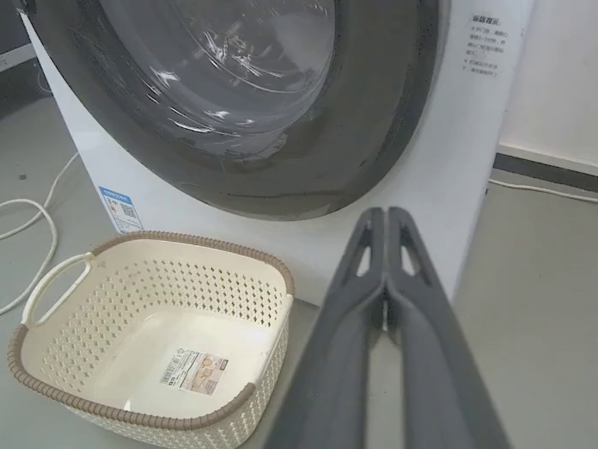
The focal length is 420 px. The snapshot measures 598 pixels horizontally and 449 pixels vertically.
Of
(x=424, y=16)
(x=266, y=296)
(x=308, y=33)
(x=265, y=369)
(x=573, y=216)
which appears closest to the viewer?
(x=424, y=16)

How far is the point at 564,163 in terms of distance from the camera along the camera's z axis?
2.753 ft

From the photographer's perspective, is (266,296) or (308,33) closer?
(308,33)

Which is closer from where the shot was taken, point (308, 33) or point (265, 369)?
point (308, 33)

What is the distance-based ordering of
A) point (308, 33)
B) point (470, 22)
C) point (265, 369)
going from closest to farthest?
1. point (470, 22)
2. point (308, 33)
3. point (265, 369)

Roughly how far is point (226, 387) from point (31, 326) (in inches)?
9.81

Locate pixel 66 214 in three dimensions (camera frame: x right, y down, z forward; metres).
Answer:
(-0.469, -0.022, 0.950)

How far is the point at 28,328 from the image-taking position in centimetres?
55.5

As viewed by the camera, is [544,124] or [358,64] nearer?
[358,64]

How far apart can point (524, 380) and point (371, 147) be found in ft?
1.506

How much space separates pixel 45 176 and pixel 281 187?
0.815 meters

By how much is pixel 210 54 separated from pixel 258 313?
0.372 metres

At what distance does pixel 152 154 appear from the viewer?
0.559 metres

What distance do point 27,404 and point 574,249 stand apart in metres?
0.930

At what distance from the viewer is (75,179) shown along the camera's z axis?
3.421 ft

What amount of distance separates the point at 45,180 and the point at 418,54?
100.2cm

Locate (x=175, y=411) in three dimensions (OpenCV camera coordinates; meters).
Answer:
(-0.160, 0.248, 0.609)

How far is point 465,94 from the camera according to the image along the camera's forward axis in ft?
1.120

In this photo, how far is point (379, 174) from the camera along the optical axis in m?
0.384

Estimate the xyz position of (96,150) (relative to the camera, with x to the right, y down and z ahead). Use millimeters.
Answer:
(-303, -113, 692)

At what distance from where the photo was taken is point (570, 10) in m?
0.664

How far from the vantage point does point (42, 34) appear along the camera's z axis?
1.734ft

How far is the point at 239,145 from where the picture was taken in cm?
48.3
